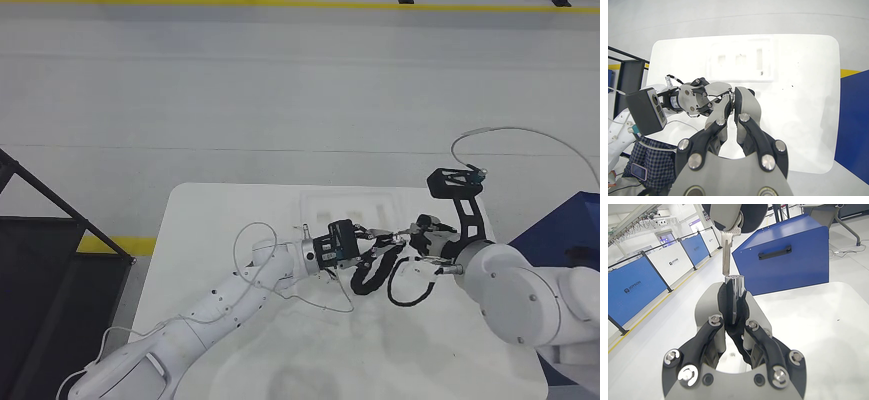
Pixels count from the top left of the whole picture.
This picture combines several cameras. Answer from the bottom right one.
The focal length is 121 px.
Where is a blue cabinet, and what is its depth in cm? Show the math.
Pixel: (782, 255)
Endpoints: (735, 263), (828, 246)
Apparent size = √((828 - 735)² + (263 - 246)²) = 95 px
Actual size ≈ 40.3 cm
Depth = focal length · actual size / apparent size = 121 · 40.3 / 95 = 51.3 cm
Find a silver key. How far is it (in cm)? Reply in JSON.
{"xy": [725, 253], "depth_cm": 12.1}
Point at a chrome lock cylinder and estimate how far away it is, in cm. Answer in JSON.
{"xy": [735, 290], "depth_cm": 12.2}
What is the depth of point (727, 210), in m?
0.10
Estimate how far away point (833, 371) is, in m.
0.25
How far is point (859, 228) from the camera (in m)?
2.29
